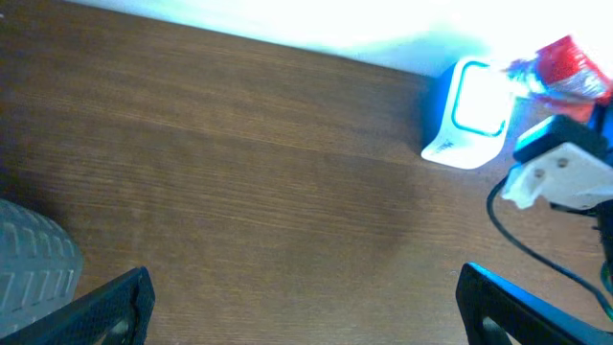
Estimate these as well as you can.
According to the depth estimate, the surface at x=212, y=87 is 405 millimeters from the camera.
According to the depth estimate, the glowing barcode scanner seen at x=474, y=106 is 384 millimeters from the camera.
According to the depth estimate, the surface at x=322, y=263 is 372 millimeters from the camera.
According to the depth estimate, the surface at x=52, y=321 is 64 millimeters from the camera.
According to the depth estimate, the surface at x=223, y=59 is 418 millimeters from the camera.
